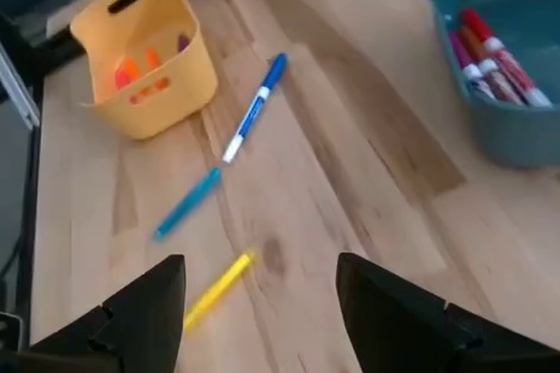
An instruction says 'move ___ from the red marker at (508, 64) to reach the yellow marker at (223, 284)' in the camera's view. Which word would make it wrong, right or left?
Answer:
Right
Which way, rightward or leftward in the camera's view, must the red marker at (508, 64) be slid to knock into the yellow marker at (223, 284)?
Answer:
Leftward
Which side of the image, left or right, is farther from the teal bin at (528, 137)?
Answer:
Left
